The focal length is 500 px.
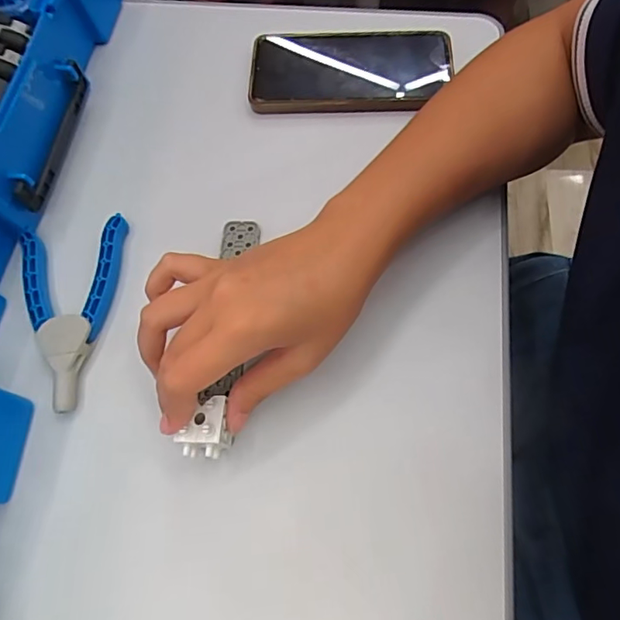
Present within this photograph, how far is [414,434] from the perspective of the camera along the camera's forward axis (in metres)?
0.30

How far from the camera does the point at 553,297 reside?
43.1 cm

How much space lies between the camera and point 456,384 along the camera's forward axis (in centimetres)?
30.7

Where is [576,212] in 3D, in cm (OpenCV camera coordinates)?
(53.1, -19.6, 95.2)

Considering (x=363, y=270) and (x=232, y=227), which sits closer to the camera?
(x=363, y=270)

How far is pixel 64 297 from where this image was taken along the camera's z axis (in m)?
0.34

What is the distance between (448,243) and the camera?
0.33 metres

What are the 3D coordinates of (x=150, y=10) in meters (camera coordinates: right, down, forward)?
(-0.141, -0.272, 0.452)

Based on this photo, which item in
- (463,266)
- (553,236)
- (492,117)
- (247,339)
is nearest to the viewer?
(247,339)

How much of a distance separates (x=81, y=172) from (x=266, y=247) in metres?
0.20

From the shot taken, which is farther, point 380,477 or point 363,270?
point 380,477

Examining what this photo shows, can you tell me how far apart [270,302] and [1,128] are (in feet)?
0.75

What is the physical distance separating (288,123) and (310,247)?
0.16 meters

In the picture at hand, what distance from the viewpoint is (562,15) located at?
0.997ft

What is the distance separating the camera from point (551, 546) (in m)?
0.38

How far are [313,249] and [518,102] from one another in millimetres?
156

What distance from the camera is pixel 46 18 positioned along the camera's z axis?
36.3 centimetres

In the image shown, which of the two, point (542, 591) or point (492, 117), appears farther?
point (542, 591)

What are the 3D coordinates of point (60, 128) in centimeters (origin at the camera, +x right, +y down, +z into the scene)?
(-18.3, -13.7, 38.2)

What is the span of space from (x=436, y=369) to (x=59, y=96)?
0.34 m

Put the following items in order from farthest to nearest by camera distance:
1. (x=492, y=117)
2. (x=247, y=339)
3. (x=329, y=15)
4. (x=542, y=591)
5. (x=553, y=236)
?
(x=553, y=236), (x=329, y=15), (x=542, y=591), (x=492, y=117), (x=247, y=339)

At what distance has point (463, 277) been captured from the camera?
321mm
